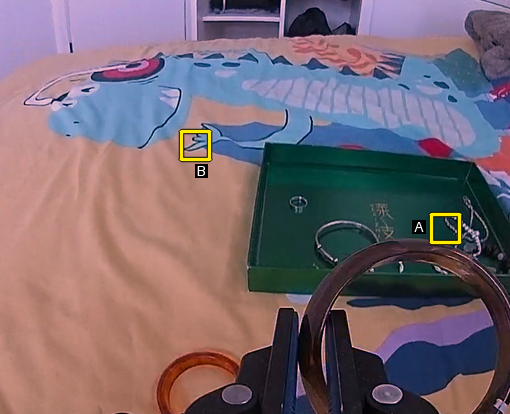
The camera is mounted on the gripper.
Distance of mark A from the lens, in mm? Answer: ~416 millimetres
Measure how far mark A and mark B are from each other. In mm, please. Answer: ~368 millimetres
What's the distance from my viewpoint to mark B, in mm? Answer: ~559 millimetres
